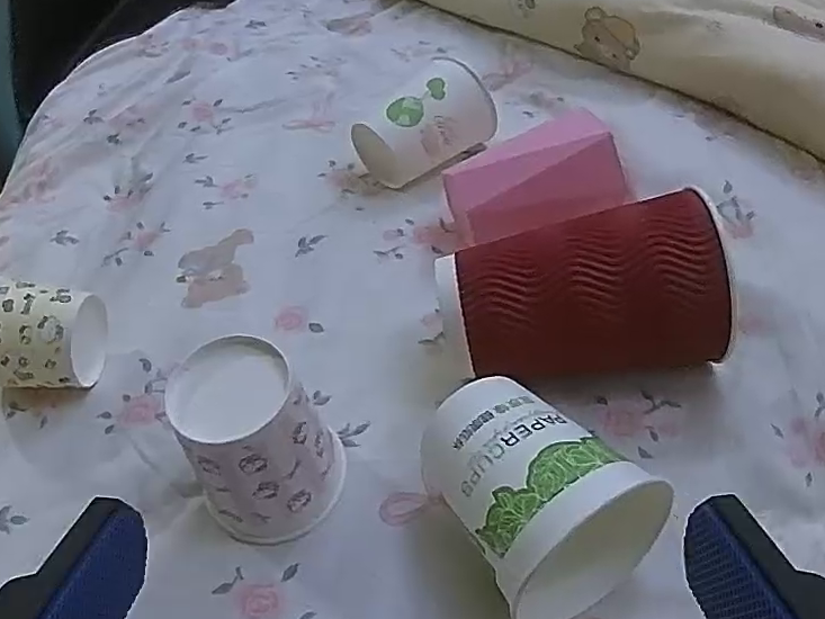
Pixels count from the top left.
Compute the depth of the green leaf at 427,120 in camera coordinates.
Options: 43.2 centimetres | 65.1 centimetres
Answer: 43.2 centimetres
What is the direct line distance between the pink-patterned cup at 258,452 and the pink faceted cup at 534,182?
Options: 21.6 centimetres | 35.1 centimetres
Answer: 21.6 centimetres
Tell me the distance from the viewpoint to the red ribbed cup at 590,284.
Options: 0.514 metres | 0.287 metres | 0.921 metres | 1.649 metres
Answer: 0.287 metres
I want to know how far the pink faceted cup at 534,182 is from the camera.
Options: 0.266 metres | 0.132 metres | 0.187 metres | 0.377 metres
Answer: 0.377 metres
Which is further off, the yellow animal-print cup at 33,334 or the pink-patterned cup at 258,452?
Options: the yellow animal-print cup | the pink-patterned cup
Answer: the yellow animal-print cup
